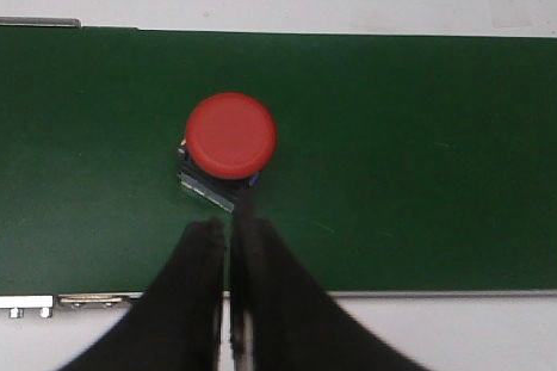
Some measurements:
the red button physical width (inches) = 1.6
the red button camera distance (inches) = 10.4
